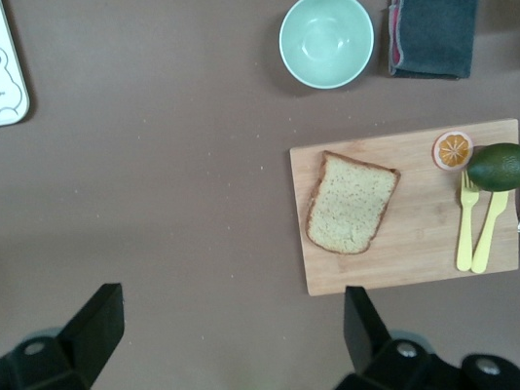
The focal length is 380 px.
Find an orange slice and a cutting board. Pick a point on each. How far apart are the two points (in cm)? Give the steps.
Orange slice: at (453, 148), depth ~ 53.5 cm
Cutting board: at (412, 249), depth ~ 57.5 cm
Difference in the image plane ~ 15.9 cm
Depth difference = 57.5 - 53.5 = 4.0 cm
Distance = sqrt(difference in the image plane**2 + depth difference**2) = sqrt(15.9**2 + 4.0**2) = 16.4 cm
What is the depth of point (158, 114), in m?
0.55
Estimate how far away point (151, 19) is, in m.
0.52
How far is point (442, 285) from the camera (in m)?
0.60
